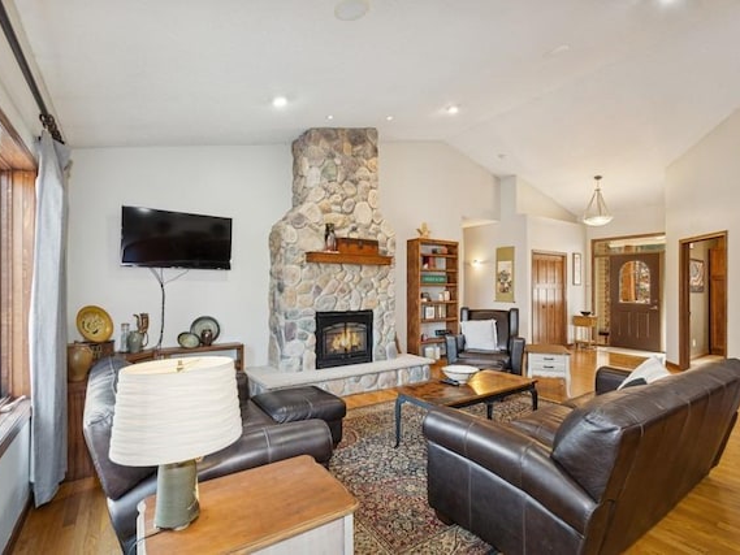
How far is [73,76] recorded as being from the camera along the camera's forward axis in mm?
2705

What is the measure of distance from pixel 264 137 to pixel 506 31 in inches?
113

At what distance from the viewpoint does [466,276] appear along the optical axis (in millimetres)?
8385

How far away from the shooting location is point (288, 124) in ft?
14.8

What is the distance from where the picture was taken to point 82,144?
4.01m

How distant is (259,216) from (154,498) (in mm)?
4032

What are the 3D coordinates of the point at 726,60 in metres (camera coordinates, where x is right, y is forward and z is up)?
(3.75, 4.18, 2.28)

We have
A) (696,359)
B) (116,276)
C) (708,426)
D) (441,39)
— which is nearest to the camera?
(708,426)

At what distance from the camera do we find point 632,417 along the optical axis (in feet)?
4.87

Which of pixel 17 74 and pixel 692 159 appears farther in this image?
pixel 692 159

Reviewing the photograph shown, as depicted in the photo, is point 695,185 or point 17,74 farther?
point 695,185

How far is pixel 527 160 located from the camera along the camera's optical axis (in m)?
6.95

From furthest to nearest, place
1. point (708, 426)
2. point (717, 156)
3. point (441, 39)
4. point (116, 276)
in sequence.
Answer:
point (717, 156), point (116, 276), point (441, 39), point (708, 426)

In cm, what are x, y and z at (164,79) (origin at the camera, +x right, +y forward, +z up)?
(-151, 298, 145)

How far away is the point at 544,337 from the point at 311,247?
5.34 m

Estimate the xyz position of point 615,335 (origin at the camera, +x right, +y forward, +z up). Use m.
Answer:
(5.29, 8.58, -1.26)

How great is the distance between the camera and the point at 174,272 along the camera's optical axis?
4548 mm

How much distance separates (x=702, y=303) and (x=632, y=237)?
5.62 feet

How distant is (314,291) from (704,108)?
5.43 metres

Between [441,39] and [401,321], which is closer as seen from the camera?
[441,39]

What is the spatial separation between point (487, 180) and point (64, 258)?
6.71 metres

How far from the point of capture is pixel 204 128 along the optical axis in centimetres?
415

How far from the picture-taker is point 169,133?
4112 mm
